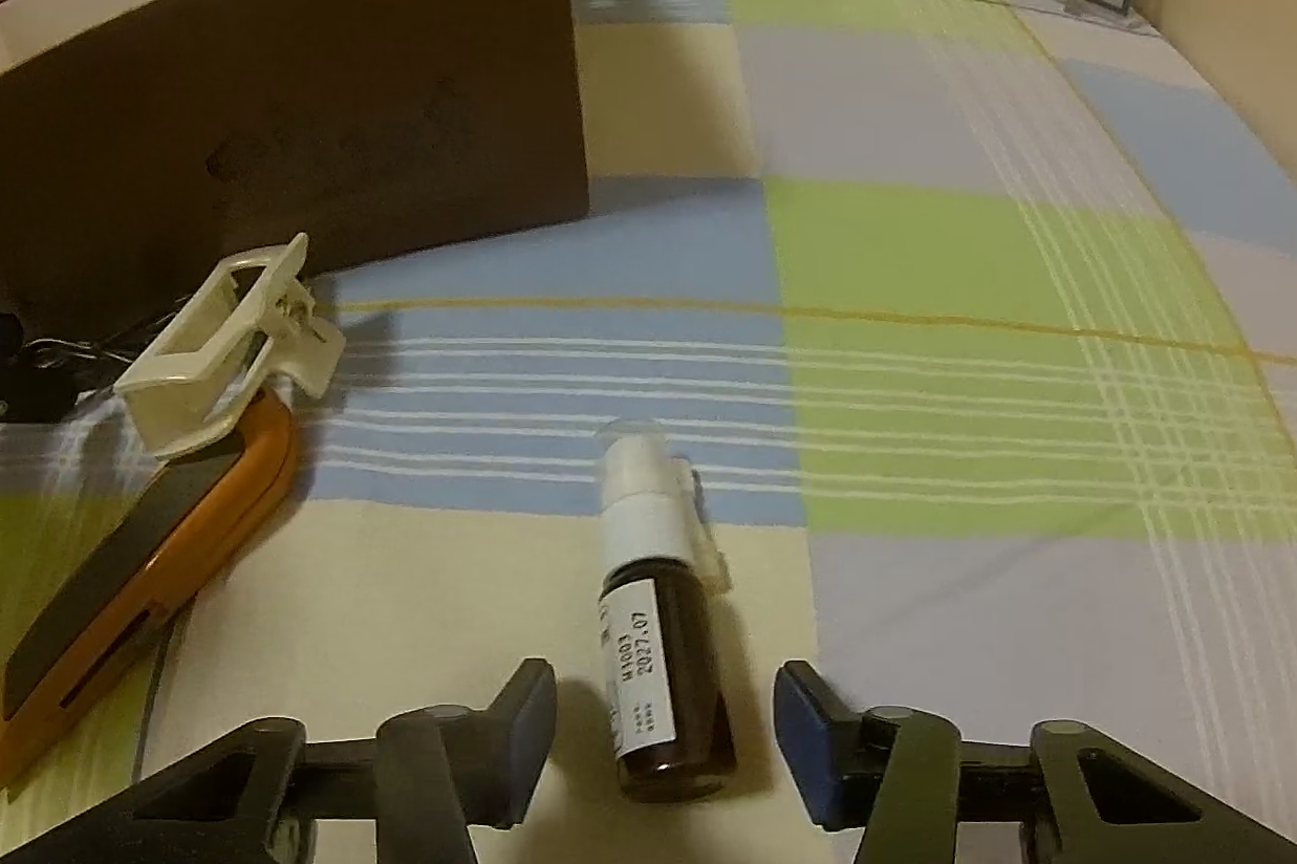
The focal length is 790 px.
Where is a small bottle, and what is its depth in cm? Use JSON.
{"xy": [673, 742], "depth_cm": 14.1}
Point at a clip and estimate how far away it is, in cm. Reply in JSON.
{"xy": [195, 378], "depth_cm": 17.5}
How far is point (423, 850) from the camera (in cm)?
6.5
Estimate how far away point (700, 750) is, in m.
0.142
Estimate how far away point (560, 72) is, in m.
0.213
